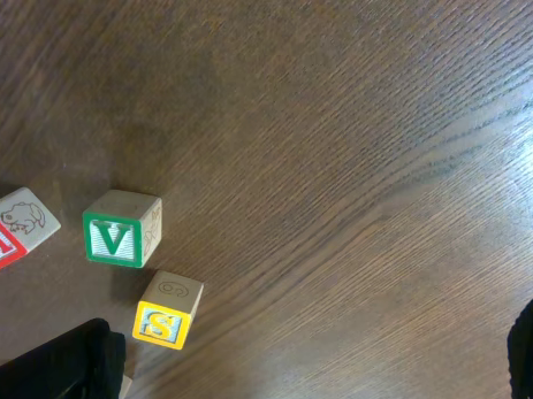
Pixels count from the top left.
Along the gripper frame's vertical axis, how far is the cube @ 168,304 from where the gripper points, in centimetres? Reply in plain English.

For the arm to point straight at the cube @ 168,304, its up/down shift in the tool frame is 6.9 cm down.

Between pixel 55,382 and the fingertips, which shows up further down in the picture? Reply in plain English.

In the picture, pixel 55,382 appears further down.

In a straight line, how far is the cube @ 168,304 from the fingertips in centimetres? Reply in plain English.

The cube @ 168,304 lies roughly 14.1 cm from the fingertips.

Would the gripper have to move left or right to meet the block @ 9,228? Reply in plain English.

With the gripper as reference, the block @ 9,228 sits to the left.

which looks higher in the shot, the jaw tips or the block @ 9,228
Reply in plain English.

In the shot, the block @ 9,228 appears higher than the jaw tips.

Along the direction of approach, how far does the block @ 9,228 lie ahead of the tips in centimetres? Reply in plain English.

The approach depth from the fingertips to the block @ 9,228 is about 9.7 cm.

